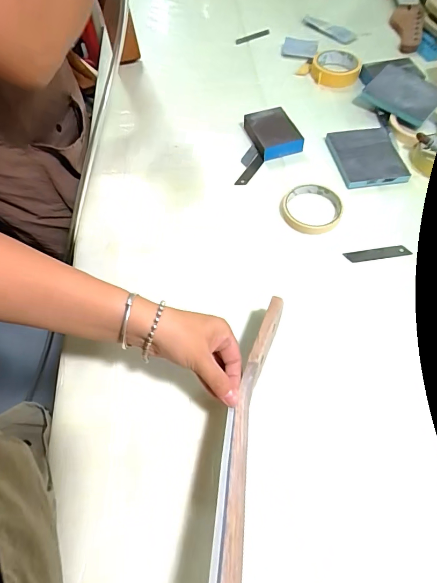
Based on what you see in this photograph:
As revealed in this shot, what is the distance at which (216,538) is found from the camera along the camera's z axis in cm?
27.3

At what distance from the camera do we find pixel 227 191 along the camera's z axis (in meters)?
0.56

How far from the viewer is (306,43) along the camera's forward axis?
72.5 centimetres

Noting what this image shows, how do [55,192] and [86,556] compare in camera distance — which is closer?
[86,556]

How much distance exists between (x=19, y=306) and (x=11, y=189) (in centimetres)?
35.0

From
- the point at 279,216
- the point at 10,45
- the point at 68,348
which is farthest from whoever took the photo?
the point at 279,216

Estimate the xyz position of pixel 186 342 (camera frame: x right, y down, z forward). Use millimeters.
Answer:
(-29, 46, 325)

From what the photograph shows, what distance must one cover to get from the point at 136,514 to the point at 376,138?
62.1 cm

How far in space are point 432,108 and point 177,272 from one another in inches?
20.22

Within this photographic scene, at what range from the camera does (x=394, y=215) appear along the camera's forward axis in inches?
21.26

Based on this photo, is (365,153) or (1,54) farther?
(365,153)

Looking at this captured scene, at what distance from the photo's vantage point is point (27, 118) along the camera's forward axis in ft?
1.71

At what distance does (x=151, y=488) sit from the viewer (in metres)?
0.36

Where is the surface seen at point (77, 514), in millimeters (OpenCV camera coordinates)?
(-138, 218, 354)

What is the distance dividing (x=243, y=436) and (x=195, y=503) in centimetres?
9.3

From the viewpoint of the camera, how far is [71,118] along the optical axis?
0.60m

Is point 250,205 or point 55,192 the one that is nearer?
point 250,205

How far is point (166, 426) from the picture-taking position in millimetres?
395

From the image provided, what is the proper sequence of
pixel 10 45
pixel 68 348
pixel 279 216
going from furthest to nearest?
pixel 279 216
pixel 68 348
pixel 10 45

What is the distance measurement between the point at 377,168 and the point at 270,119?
188 millimetres

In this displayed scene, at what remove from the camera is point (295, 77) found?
70.9 cm

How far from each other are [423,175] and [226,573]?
586 mm

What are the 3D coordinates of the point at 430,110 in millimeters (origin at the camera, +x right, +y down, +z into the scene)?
(356, -304, 606)
